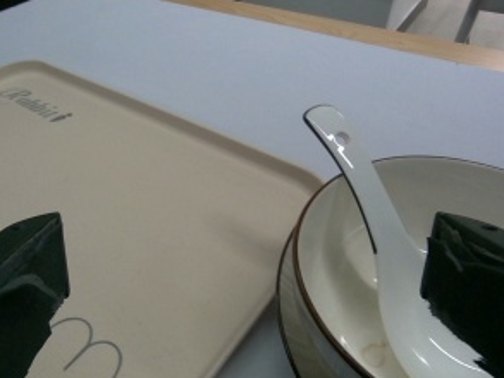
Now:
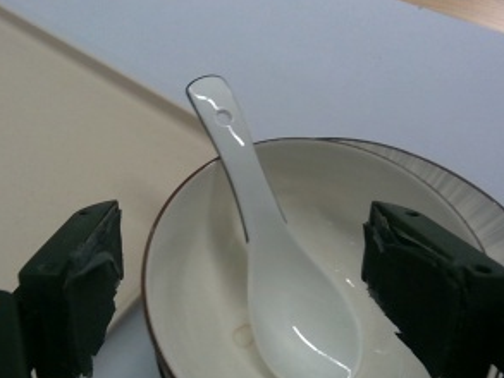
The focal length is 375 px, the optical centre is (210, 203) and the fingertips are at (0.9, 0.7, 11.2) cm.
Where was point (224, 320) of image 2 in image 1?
[349, 341]
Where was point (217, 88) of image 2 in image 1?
[331, 114]
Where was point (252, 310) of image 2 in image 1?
[386, 324]
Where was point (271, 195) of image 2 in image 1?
[393, 207]
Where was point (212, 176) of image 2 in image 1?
[334, 193]
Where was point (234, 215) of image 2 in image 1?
[349, 232]
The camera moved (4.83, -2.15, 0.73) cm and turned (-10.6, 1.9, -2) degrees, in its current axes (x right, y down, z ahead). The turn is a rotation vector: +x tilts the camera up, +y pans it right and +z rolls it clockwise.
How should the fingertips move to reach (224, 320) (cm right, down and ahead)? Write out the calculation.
In image 1: (349, 341)
Lens distortion: small
Without the rotation = (349, 341) rotated by (10.6, -1.9, 2) degrees = (325, 270)
Shift in x = 325 − 224 = 101 px
Pixels from centre = 325 − 210 = 115 px
Depth = (focal length × move right − pixels from centre × move ahead) ÷ shift = (375 × 4.83 − 115 × 0.73) ÷ 101 = (1811.25 − 83.95) ÷ 101 = 1727.3 ÷ 101 = 17.1 cm
Right of the camera = (x − centre x) × depth ÷ focal length = (224 − 210) × 17.1 ÷ 375 = 0.6 cm
Down from the camera = (y − centre y) × depth ÷ focal length = (320 − 203) × 17.1 ÷ 375 = 5.3 cm
Offset = (right, down, depth) − fingertips = (0.6, 5.3, 17.1) − (0.9, 0.7, 11.2) = (-0.3, 4.6, 5.9) cm
Between the fingers? no
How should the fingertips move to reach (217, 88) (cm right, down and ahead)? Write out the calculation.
In image 1: (331, 114)
Lens distortion: small
Without the rotation = (331, 114) rotated by (10.6, -1.9, 2) degrees = (329, 42)
Shift in x = 329 − 217 = 112 px
Pixels from centre = 329 − 210 = 119 px
Depth = (focal length × move right − pixels from centre × move ahead) ÷ shift = (375 × 4.83 − 119 × 0.73) ÷ 112 = (1811.25 − 86.87) ÷ 112 = 1724.38 ÷ 112 = 15.4 cm
Right of the camera = (x − centre x) × depth ÷ focal length = (217 − 210) × 15.4 ÷ 375 = 0.3 cm
Down from the camera = (y − centre y) × depth ÷ focal length = (88 − 203) × 15.4 ÷ 375 = -4.7 cm
Offset = (right, down, depth) − fingertips = (0.3, -4.7, 15.4) − (0.9, 0.7, 11.2) = (-0.6, -5.4, 4.2) cm
Between the fingers? no
